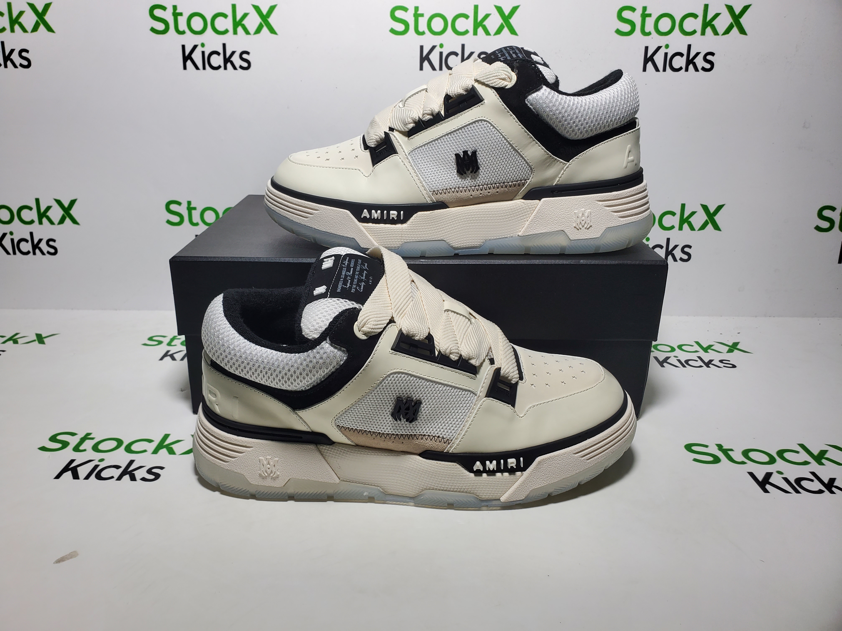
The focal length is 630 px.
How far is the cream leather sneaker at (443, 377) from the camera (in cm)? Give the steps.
Edges: (201, 385), (632, 405)
True size across the line of sight ≈ 28.8 cm
Size in the image = √((632 − 201)² + (405 − 385)²) = 431 px
Distance = focal length × true size / size in the image = 630 × 28.8 / 431 = 42.1 cm
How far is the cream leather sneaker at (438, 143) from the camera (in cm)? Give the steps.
Edges: (266, 189), (645, 182)
True size across the line of sight ≈ 29.2 cm
Size in the image = √((645 − 266)² + (189 − 182)²) = 379 px
Distance = focal length × true size / size in the image = 630 × 29.2 / 379 = 48.5 cm
